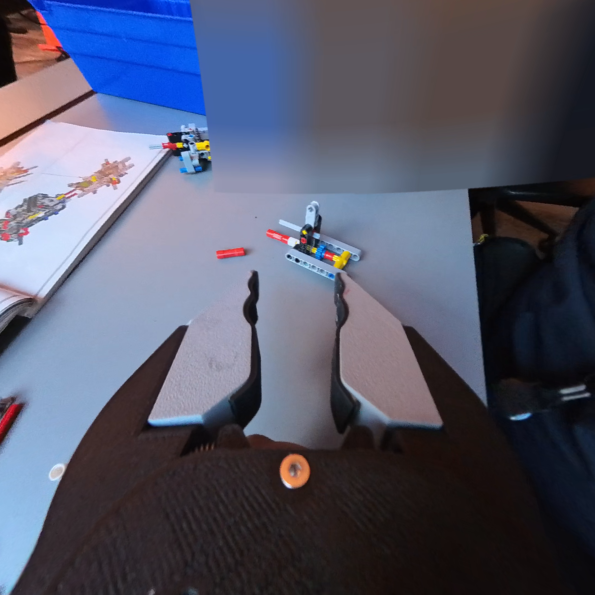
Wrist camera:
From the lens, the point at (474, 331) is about 0.185 m away.
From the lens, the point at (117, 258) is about 0.225 m away.
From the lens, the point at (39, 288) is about 0.202 m away.
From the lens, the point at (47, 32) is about 2.277 m away.
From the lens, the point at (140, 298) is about 0.202 m away.
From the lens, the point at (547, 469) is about 0.169 m away.
